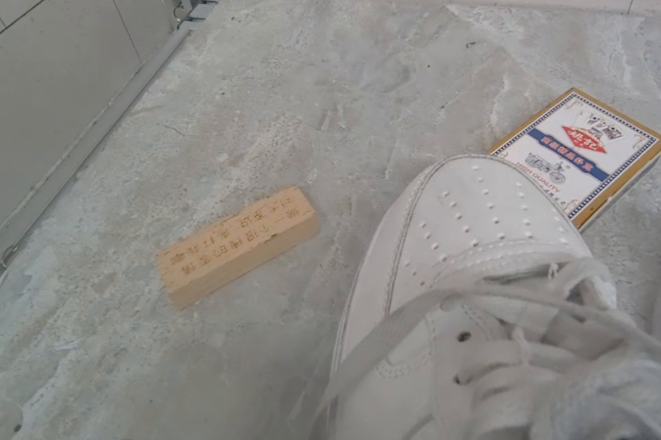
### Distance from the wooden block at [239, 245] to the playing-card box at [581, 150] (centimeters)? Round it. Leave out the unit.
18

